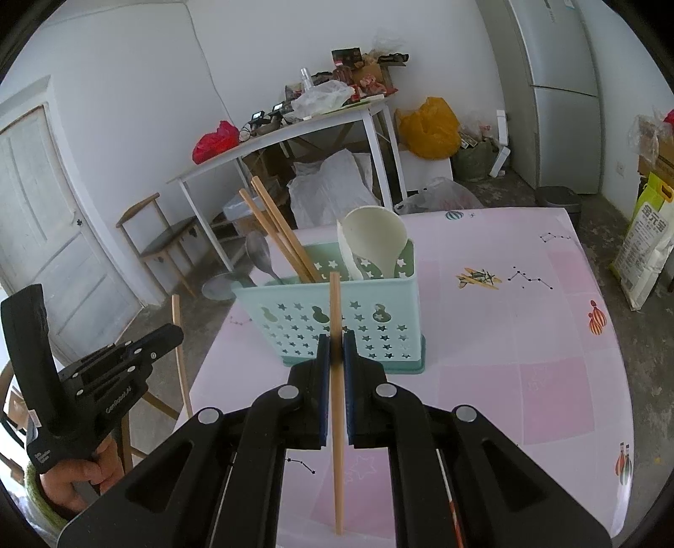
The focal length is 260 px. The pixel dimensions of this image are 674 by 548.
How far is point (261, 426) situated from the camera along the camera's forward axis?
0.207ft

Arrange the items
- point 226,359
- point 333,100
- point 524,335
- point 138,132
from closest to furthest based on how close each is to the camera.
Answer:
point 524,335 → point 226,359 → point 333,100 → point 138,132

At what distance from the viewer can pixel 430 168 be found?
149.6cm

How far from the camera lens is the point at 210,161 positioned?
105.4cm

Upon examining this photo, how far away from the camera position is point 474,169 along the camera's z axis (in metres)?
1.505

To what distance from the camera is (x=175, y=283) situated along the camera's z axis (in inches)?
66.70

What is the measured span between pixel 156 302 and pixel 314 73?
7.045ft

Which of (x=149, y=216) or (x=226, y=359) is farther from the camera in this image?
(x=149, y=216)

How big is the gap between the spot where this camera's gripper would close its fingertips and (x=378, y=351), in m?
0.146

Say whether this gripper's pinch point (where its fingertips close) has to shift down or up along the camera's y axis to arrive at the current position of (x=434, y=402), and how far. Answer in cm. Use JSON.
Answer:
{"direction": "down", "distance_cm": 9.2}

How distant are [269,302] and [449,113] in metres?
1.803

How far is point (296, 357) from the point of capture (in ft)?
1.031

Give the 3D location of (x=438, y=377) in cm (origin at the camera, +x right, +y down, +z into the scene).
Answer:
(11.6, 10.7, 25.6)

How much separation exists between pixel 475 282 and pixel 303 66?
219.6 centimetres

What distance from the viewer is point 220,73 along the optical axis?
175.6 centimetres

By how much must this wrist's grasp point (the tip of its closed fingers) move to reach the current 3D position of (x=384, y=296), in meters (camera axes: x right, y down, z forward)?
(0.040, -0.023, 0.077)

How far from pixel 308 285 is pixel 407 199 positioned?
1.209m

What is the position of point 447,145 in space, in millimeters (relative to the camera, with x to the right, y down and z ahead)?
(710, -834, 1360)

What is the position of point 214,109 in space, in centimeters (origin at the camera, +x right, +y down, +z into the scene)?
(-114.3, -162.6, 191.8)

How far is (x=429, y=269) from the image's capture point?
393 millimetres

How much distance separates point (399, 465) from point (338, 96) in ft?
3.500

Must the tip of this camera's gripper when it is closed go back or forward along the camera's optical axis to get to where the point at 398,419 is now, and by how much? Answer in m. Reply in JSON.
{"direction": "back", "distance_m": 0.064}

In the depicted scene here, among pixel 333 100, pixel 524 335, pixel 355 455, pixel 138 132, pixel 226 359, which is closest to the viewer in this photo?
pixel 355 455

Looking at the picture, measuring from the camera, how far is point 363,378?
90 millimetres

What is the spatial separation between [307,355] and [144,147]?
6.605ft

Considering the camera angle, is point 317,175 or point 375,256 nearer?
point 375,256

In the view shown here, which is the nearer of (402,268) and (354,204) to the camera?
(402,268)
